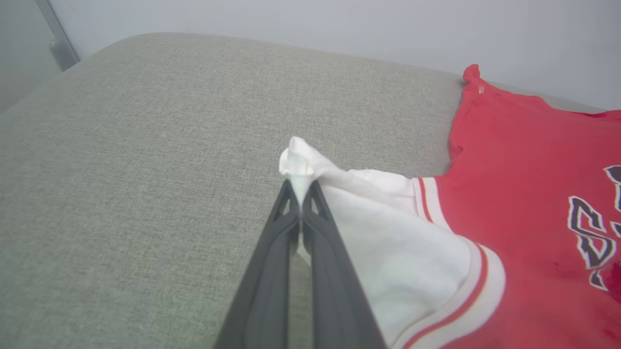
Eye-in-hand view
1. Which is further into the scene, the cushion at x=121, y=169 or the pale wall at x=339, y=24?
The pale wall
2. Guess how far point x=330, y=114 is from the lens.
0.240 m
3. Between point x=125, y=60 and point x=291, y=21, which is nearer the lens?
Point x=125, y=60
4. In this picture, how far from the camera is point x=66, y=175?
0.168 m
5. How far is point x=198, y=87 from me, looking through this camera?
0.252 m
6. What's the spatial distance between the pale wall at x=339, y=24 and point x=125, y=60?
0.393 m
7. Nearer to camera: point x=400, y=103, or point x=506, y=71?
Point x=400, y=103
